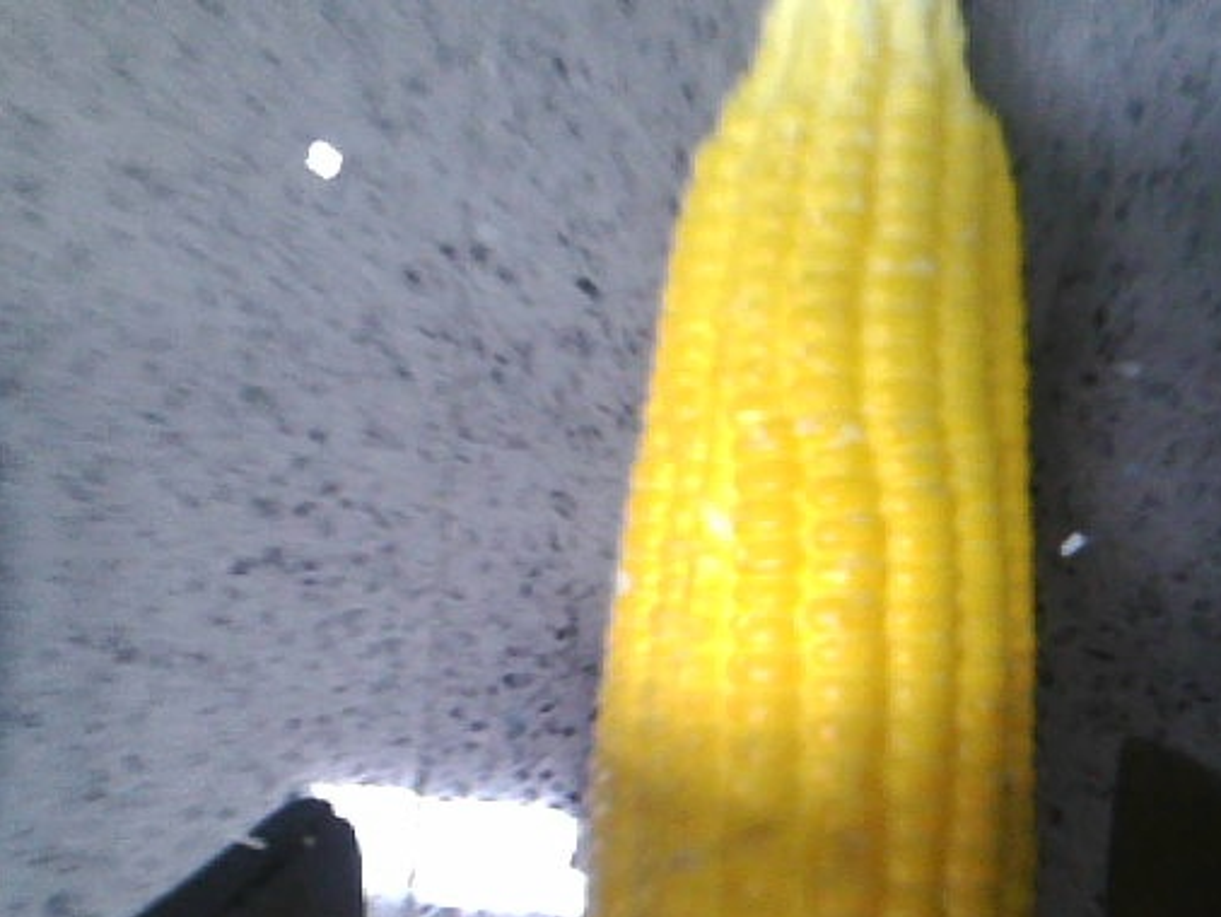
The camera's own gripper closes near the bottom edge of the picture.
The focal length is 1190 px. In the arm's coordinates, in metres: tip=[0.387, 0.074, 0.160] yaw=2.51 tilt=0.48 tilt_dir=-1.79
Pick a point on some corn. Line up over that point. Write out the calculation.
Corn: at (811, 650)
Going straight down, the gripper lands at: (751, 877)
Gap right in the image: about 0.006 m
Gap up in the image: about 0.022 m
Image right, in the arm's axes = (cos(yaw), sin(yaw)) = (cos(2.51), sin(2.51)) = (-0.807, 0.590)
Image up, in the arm's axes = (-sin(yaw), cos(yaw)) = (-0.590, -0.807)
Move = gap right * image right + gap up * image up = 0.006 * (-0.807, 0.590) + 0.022 * (-0.590, -0.807) = (-0.018, -0.014) m
Target = tip + move = (0.387, 0.074) + (-0.018, -0.014) = (0.369, 0.060) m
Length of the move = sqrt((-0.018)^2 + (-0.014)^2) = 0.023 m
Already lined up (within 0.02 m)? 0.023 >= 0.02, so no
